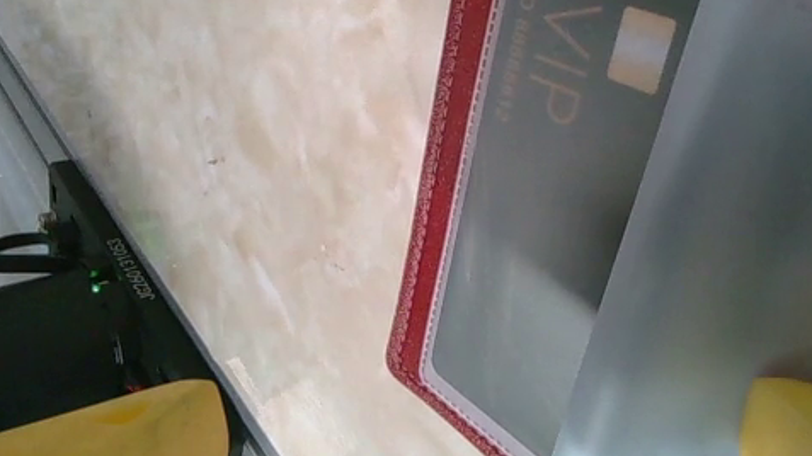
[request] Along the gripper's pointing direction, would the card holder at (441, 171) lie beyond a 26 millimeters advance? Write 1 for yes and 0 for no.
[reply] 1
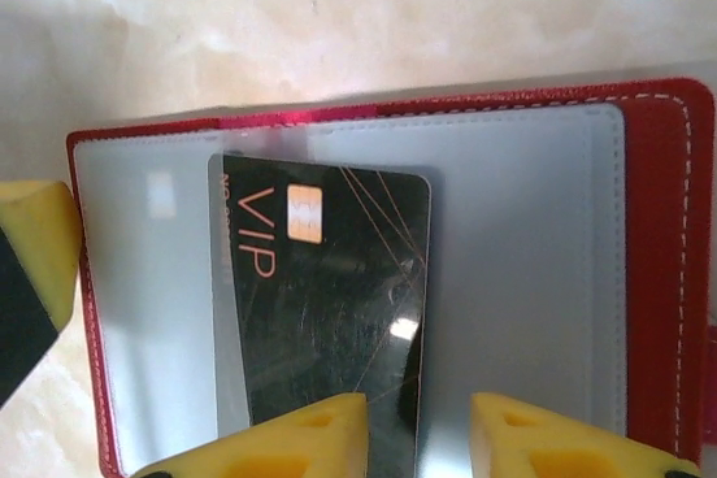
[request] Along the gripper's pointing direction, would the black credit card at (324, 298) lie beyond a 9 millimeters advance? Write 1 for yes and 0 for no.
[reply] 1
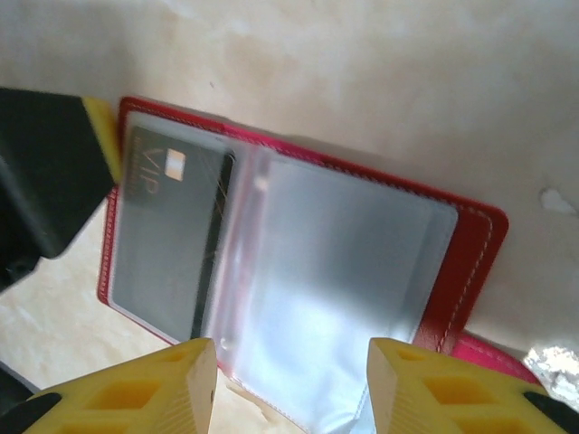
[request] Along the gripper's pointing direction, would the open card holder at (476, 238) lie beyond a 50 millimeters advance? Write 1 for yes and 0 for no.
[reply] 0
